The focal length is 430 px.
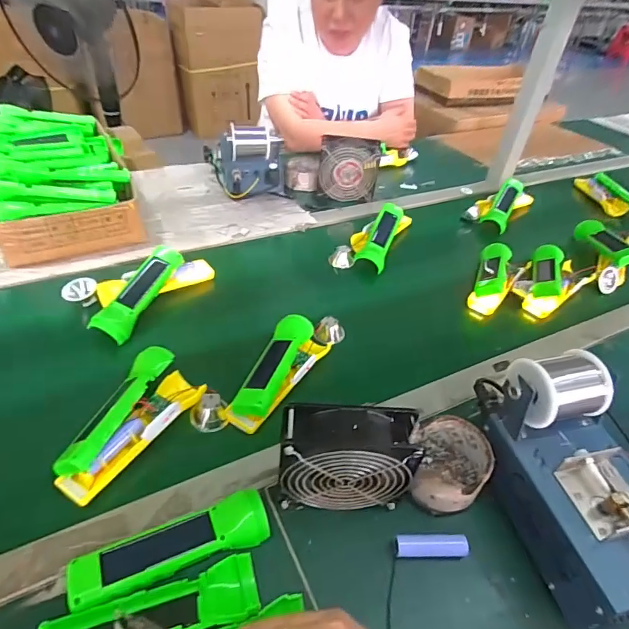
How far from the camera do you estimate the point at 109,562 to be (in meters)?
0.36

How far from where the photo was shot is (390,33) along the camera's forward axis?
109.5 centimetres

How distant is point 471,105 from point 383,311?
0.88 m

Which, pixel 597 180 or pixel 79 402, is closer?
pixel 79 402

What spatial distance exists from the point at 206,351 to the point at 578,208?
3.075 ft

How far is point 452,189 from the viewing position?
100.3 cm

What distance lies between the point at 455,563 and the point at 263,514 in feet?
0.60

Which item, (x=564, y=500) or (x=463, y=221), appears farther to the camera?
(x=463, y=221)

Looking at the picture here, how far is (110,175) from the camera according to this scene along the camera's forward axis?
28.61 inches

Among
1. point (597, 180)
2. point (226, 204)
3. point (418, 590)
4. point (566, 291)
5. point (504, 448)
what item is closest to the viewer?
point (418, 590)

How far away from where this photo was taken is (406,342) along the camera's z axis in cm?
91.0

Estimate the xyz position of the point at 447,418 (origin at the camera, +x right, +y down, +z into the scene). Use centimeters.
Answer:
(14.0, 10.9, 45.5)

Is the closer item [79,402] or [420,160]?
[79,402]

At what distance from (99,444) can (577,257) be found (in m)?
0.90

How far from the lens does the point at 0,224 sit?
62.2 centimetres

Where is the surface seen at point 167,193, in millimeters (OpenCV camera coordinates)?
(-302, -249, 891)

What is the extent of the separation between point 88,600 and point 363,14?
3.962ft

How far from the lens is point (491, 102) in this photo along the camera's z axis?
1.38 m

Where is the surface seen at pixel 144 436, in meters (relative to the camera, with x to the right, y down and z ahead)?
(-0.174, 0.125, 0.441)

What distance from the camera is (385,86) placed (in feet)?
3.81

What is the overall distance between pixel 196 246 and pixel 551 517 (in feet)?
2.05

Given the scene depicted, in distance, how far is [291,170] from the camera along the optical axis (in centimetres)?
94.2

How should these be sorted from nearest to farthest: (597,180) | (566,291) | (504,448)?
(504,448)
(566,291)
(597,180)
